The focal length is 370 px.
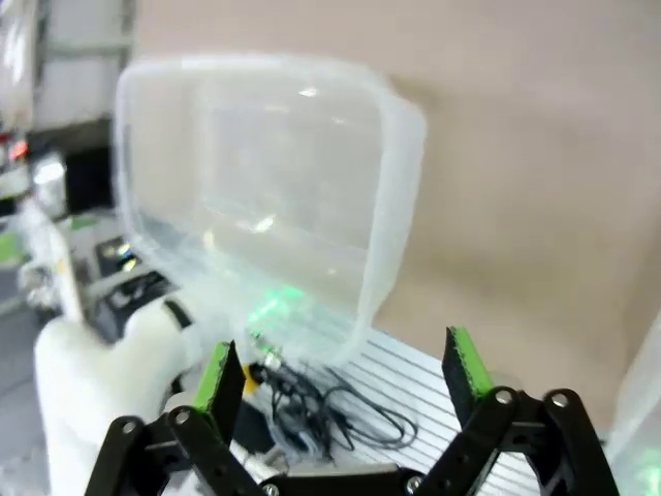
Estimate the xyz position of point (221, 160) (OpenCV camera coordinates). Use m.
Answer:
(-0.127, -0.111, 0.416)

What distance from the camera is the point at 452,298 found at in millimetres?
304

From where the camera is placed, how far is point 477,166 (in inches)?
10.21

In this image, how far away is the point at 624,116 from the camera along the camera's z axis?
183mm

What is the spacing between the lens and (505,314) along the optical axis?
28.1cm

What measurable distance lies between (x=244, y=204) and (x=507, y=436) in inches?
14.57

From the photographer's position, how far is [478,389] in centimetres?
11.1

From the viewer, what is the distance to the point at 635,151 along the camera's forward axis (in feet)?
0.608

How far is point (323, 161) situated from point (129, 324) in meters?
0.373

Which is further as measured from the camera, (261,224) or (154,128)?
(154,128)

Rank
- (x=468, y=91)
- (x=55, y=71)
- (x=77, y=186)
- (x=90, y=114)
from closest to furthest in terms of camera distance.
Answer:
(x=468, y=91), (x=77, y=186), (x=55, y=71), (x=90, y=114)

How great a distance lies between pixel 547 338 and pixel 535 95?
187mm

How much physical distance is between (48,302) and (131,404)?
57.74 inches

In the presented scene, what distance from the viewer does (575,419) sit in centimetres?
8.6

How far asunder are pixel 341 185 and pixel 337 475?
0.914 ft

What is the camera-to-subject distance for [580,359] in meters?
0.250

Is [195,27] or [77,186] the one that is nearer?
[195,27]

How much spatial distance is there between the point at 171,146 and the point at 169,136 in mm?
14

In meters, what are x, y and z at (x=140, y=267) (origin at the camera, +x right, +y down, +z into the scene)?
(-0.920, 0.054, 1.663)

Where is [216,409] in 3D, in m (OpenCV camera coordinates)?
(-0.039, 0.052, 0.116)

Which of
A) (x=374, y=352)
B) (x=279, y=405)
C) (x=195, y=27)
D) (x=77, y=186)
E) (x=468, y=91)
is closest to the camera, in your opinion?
(x=468, y=91)

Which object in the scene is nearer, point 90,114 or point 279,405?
point 279,405

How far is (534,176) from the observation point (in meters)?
0.236
